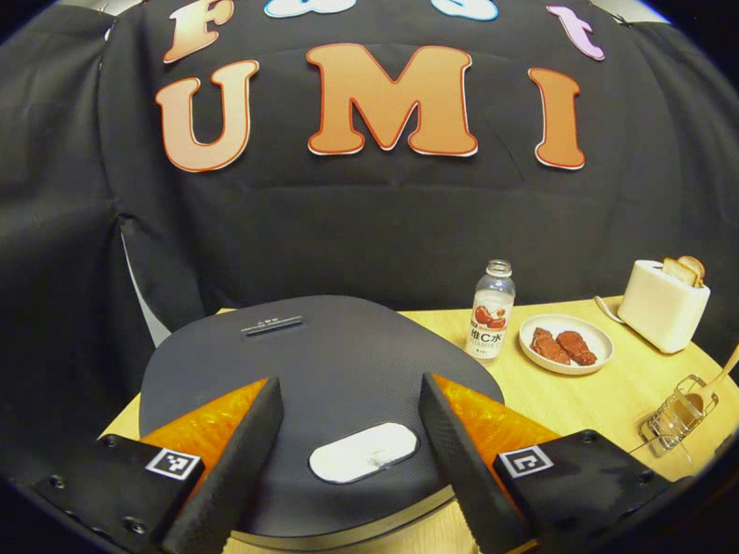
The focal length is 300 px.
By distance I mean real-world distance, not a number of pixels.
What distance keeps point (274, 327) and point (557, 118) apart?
778mm

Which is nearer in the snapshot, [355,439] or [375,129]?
[355,439]

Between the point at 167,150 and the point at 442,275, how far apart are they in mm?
782

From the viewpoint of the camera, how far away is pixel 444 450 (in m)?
0.103

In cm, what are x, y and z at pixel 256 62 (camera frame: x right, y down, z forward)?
(-24.0, -54.3, 46.2)

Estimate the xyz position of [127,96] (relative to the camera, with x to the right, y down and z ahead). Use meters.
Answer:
(-0.679, -0.589, 0.476)

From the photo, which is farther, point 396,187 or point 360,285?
point 360,285

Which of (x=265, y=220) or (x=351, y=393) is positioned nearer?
(x=351, y=393)

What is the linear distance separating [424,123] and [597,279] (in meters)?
0.685

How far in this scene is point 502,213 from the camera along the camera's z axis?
62.2cm

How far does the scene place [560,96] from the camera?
0.490 metres

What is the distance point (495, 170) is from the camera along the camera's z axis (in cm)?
58.2

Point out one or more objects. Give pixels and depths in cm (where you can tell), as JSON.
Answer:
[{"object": "white oval button", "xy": [364, 453]}, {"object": "table", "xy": [586, 402]}, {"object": "rice cooker", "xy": [316, 384], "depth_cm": 17.4}]

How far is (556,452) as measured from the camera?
0.217 feet

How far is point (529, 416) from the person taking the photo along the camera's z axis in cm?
33.9

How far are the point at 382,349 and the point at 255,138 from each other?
1.931 ft

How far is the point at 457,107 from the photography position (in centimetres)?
52.1

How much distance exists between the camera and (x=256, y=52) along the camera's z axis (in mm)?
452
